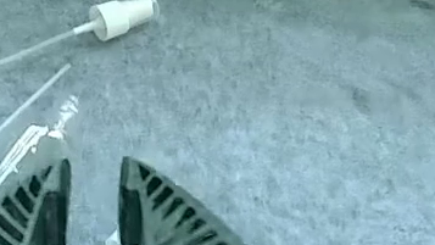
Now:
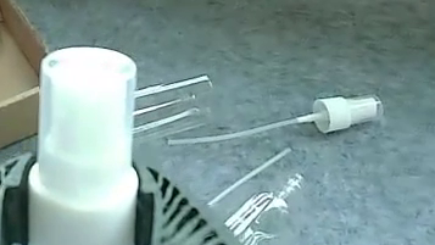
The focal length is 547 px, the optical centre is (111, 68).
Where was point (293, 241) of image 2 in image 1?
[77, 167]
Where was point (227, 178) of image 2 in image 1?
[3, 110]
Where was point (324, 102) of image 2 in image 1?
[99, 9]
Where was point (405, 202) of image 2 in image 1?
[184, 101]
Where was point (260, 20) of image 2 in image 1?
out of view
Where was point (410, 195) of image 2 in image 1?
[188, 92]
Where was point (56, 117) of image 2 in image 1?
moved
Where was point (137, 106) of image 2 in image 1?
out of view
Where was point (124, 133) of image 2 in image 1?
moved
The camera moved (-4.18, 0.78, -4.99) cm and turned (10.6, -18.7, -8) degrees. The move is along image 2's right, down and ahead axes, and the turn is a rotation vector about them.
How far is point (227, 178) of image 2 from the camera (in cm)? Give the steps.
In image 1: (3, 110)
Lens distortion: small
Corrected for the turn = (3, 110) rotated by (-10.6, 18.7, 8) degrees = (171, 211)
Shift in x = 171 - 227 = -56 px
Pixels from centre = 171 - 111 = 60 px
Depth = (focal length × move right - pixels from centre × move ahead) / shift = (547 × (-4.18) - 60 × (-4.99)) / (-56) = (-2286.46 - (-299.4)) / (-56) = -1987.06 / (-56) = 35.5 cm
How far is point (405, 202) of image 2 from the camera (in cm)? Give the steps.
In image 1: (184, 101)
Lens distortion: small
Corrected for the turn = (184, 101) rotated by (-10.6, 18.7, 8) degrees = (373, 240)
Shift in y = 240 - 202 = 38 px
Pixels from centre = 240 - 68 = 172 px
Depth = (focal length × move down - pixels from centre × move ahead) / shift = (547 × 0.78 - 172 × (-4.99)) / 38 = (426.66 - (-858.28)) / 38 = 1284.94 / 38 = 33.8 cm
